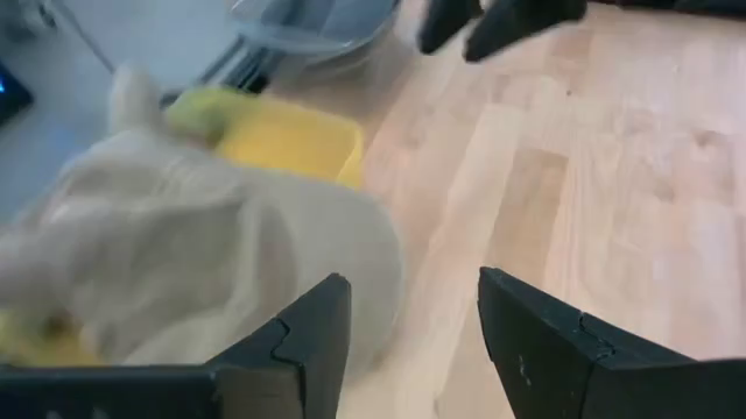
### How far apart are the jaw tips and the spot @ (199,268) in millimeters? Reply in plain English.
Around 129 mm, I'd say.

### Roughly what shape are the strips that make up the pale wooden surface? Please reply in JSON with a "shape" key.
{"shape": "rectangular"}

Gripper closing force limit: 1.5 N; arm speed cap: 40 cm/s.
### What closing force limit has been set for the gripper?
The gripper's closing force limit is 1.5 N.

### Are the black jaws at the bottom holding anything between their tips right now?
No, nothing

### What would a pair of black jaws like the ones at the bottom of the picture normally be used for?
Gripping and picking up objects

